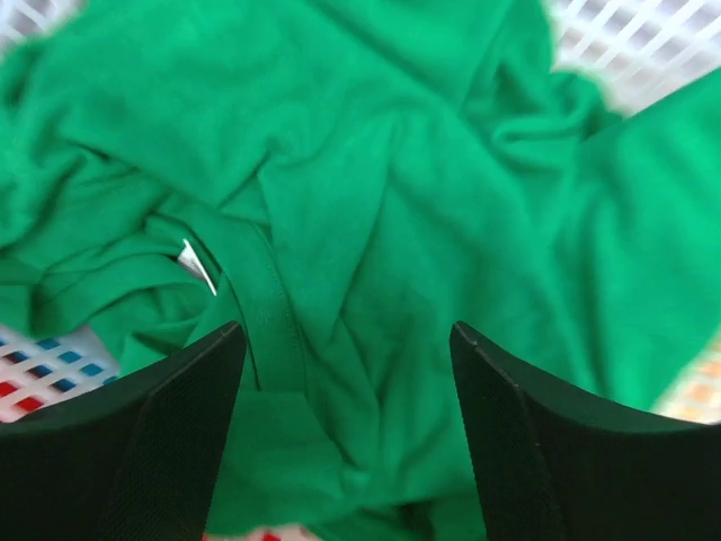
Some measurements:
Query: distance camera the surface at (507, 481)
Round it. Answer in a sentence.
Result: The surface at (507, 481) sits 0.09 m from the camera.
Query: I want to know how far the surface at (59, 124) is from the camera. Round it. Answer in a sentence.
Result: Looking through the camera, the surface at (59, 124) is about 0.16 m away.
Query: More than 0.091 m between the camera and the surface at (392, 442)? Yes or no?
Result: yes
